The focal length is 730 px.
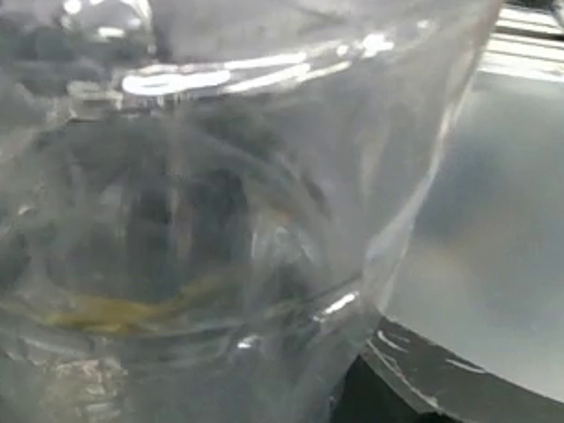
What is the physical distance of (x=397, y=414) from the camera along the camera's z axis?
0.084 meters

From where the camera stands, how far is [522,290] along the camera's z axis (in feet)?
2.219

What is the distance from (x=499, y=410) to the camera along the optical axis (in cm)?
7.8

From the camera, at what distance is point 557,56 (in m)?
0.967

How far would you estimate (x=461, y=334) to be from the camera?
0.625 metres

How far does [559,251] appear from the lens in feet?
2.377

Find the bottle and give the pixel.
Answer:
(158,193)

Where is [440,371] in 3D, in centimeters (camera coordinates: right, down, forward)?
(1.9, 1.9, 9.3)

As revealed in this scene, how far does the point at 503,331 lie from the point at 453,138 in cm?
23.9

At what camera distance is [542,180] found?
0.789 meters

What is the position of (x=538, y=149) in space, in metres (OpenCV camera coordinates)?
(0.270, -0.067, 0.823)

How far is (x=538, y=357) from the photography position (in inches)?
24.89
